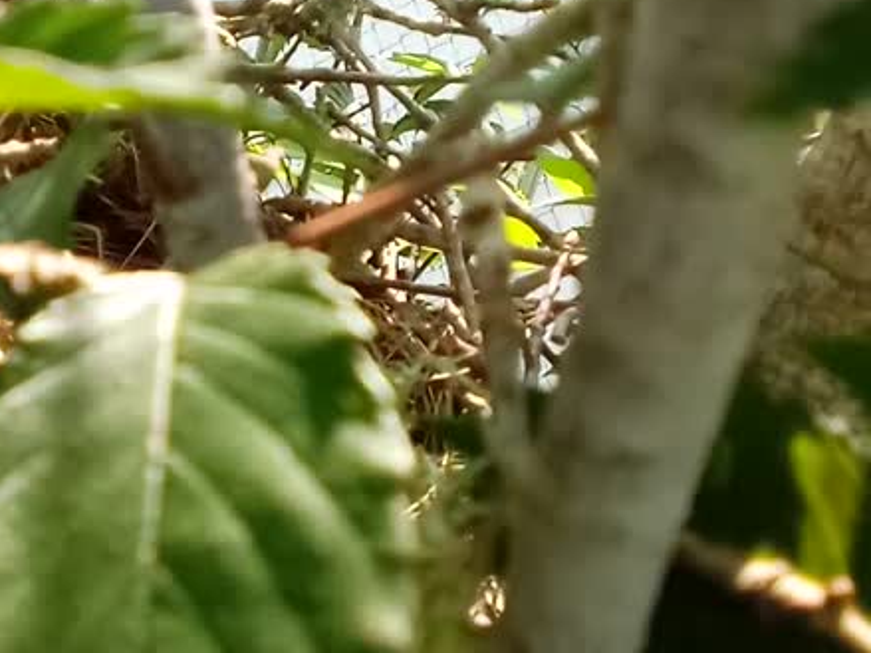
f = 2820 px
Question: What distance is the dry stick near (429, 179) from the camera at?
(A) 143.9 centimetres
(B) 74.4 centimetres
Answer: B

